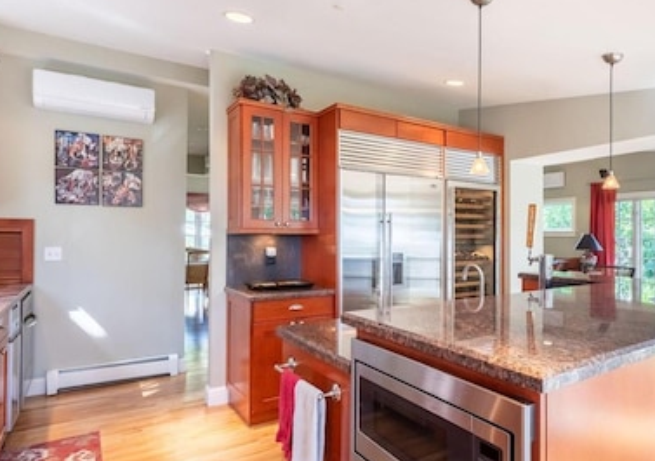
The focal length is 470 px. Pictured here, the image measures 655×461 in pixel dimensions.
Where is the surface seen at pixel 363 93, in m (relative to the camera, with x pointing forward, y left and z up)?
(4.37, -0.37, 1.25)

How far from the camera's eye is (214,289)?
3.80 metres

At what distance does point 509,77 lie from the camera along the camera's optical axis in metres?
3.54

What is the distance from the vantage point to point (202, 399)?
12.8 ft

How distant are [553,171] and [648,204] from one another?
1.56 m

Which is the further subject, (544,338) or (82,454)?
(82,454)

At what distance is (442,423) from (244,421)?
8.38 ft

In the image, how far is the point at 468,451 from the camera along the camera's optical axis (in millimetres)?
1042

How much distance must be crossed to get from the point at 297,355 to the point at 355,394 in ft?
1.56

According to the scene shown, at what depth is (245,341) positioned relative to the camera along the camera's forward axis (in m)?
3.37

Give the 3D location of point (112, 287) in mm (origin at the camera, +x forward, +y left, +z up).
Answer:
(4328, 1815, -515)

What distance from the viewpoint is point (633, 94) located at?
11.2 ft

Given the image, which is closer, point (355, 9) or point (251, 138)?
point (355, 9)

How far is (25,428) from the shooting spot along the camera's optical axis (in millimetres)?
3413

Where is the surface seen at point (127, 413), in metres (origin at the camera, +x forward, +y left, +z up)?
(3.65, 1.45, -1.37)

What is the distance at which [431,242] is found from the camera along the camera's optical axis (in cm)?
401

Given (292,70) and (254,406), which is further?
(292,70)

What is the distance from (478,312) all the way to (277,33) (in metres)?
2.49

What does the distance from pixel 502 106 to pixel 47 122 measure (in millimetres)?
3951

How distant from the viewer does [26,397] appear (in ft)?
13.0

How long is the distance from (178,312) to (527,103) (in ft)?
12.4

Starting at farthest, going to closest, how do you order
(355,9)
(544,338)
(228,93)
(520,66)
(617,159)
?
(617,159)
(228,93)
(520,66)
(355,9)
(544,338)

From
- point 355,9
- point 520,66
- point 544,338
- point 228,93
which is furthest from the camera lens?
point 228,93
